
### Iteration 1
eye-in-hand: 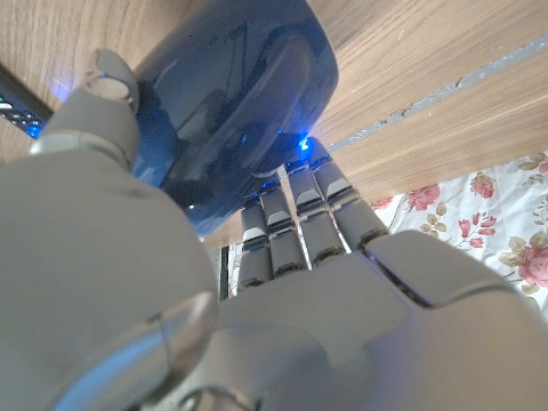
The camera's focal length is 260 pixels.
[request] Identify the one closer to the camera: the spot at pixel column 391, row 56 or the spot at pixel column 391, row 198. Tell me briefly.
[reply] The spot at pixel column 391, row 56.

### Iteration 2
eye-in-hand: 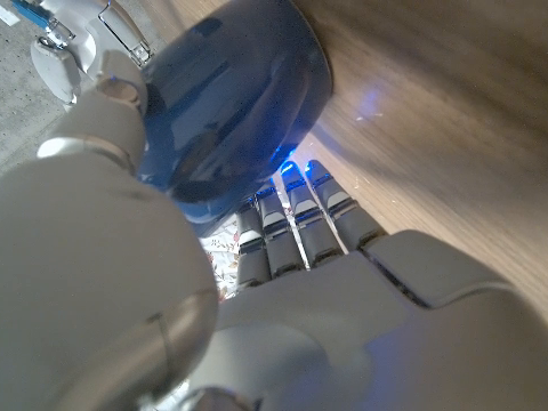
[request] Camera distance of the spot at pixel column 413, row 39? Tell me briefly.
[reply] Approximately 86 millimeters.
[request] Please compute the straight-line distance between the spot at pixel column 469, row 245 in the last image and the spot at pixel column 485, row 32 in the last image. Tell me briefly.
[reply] Around 97 millimeters, point to point.

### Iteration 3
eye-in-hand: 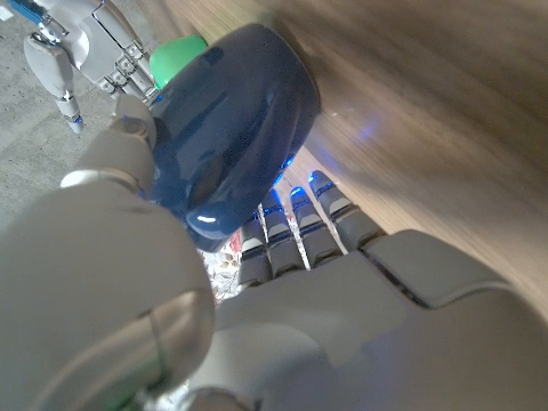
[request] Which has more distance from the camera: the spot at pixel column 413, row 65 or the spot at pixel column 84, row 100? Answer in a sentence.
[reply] The farther one is the spot at pixel column 84, row 100.
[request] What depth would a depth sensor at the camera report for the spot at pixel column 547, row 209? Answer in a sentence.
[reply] It's roughly 75 millimeters from the lens.
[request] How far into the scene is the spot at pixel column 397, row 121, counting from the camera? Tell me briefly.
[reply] Approximately 109 millimeters.
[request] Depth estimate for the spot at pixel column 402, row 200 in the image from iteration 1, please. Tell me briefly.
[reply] Estimated at 557 millimeters.
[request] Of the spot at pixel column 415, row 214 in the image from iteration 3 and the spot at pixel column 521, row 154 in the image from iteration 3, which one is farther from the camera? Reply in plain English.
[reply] The spot at pixel column 415, row 214 in the image from iteration 3.
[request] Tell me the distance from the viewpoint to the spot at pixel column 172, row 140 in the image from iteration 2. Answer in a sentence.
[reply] The camera is 98 millimeters from the spot at pixel column 172, row 140 in the image from iteration 2.
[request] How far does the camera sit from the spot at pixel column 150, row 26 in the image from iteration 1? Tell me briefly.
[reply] Roughly 218 millimeters from the viewpoint.
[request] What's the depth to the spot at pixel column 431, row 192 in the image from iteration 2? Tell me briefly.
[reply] About 126 millimeters from the camera.
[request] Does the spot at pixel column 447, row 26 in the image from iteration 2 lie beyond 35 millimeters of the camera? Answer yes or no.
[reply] Yes.
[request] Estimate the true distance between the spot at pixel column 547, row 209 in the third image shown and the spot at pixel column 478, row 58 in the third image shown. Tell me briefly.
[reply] roughly 47 millimeters
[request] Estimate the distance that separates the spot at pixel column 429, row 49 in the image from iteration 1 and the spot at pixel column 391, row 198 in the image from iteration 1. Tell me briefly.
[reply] 376 millimeters or so.
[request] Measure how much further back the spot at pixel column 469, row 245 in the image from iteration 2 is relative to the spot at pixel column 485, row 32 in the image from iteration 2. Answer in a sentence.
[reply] That's about 60 millimeters.
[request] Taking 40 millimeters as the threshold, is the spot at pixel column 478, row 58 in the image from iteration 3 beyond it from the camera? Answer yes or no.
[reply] Yes.
